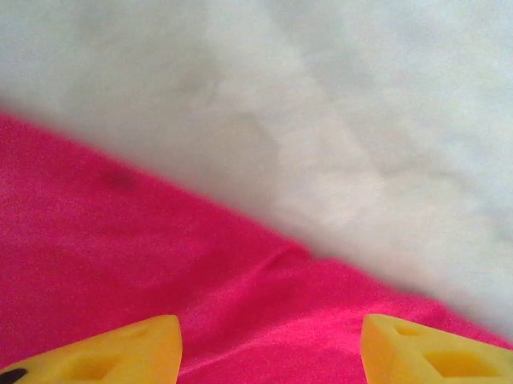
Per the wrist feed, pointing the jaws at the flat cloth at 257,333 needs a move down.
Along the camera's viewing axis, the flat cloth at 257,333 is thirteen centimetres out.
